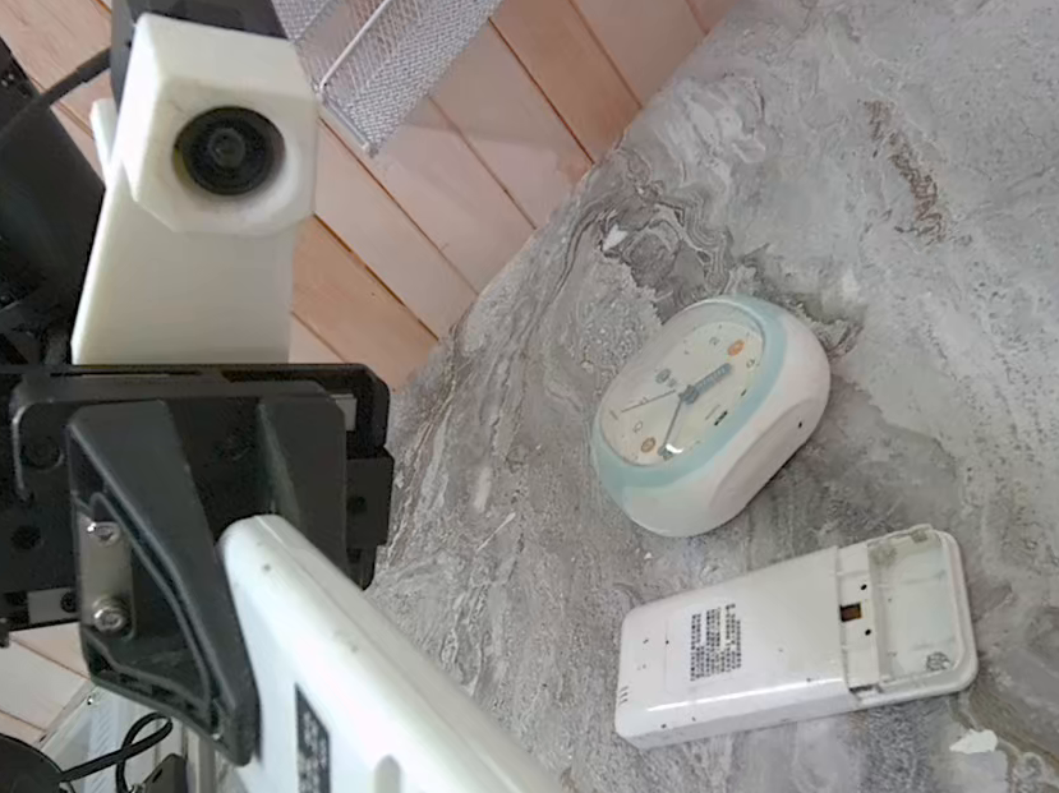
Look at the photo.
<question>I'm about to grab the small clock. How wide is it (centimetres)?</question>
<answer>Just about 10.2 cm.</answer>
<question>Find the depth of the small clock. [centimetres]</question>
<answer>Roughly 34.9 cm.</answer>
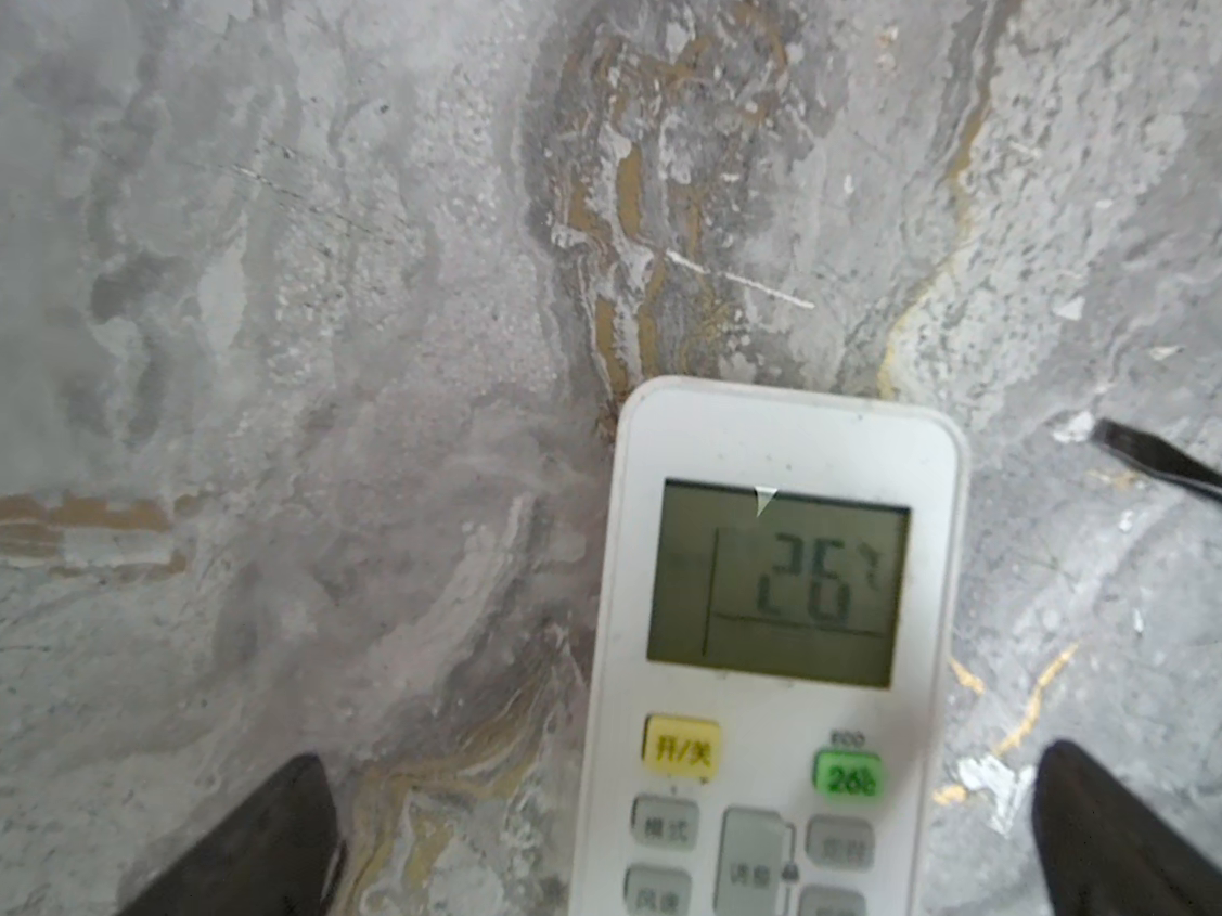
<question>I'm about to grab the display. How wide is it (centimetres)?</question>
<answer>Just about 2.7 cm.</answer>
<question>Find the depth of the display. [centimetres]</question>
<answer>Roughly 11.5 cm.</answer>
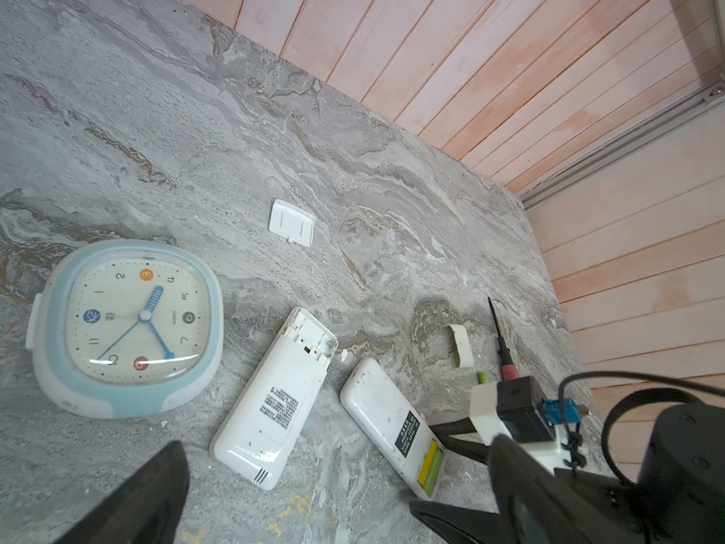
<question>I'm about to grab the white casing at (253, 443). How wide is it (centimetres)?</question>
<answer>Just about 5.4 cm.</answer>
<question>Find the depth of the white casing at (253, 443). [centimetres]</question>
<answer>Roughly 21.4 cm.</answer>
